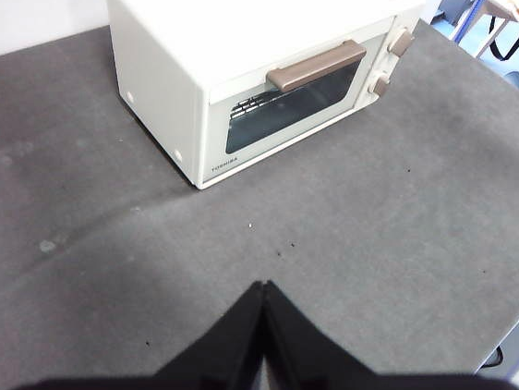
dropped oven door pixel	No dropped oven door in this image.
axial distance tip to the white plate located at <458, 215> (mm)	White plate not visible.
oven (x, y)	<265, 71>
